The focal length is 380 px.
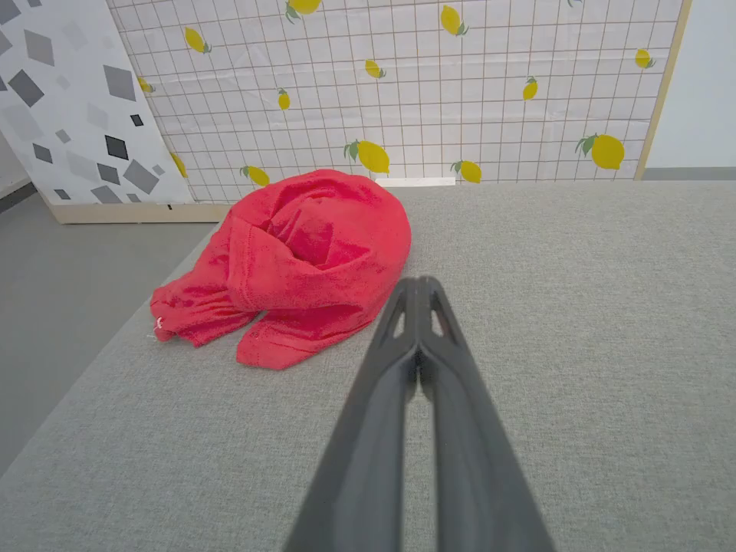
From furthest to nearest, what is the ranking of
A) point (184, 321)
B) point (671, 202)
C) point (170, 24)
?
point (170, 24) → point (671, 202) → point (184, 321)

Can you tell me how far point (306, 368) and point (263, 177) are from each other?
2.934 ft

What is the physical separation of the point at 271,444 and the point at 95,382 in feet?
0.586

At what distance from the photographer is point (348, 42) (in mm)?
805

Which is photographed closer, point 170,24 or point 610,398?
point 610,398

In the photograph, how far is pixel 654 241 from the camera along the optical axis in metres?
0.314

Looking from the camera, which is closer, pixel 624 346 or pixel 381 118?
pixel 624 346

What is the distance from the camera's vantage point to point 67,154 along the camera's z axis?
1.130 metres

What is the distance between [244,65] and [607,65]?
32.16 inches

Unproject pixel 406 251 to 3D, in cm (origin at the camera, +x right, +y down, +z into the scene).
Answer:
(3.3, -2.0, 30.7)

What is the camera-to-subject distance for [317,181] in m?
0.359

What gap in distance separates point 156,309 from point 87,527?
176 millimetres

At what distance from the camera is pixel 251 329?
289 mm

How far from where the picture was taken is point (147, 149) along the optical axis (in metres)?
1.072

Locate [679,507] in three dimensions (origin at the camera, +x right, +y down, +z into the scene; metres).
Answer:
(0.156, 0.118, 0.170)

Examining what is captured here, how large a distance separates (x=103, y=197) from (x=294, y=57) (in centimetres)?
79.8

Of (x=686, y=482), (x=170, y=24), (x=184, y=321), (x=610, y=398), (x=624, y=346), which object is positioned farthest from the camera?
(x=170, y=24)

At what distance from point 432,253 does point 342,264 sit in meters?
0.107

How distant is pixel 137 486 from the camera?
9.28 inches

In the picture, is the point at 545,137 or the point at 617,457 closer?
the point at 617,457

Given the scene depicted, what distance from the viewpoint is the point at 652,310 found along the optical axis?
253 millimetres

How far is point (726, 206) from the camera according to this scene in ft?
1.136

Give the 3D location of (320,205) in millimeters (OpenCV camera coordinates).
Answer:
(-37, -57, 303)
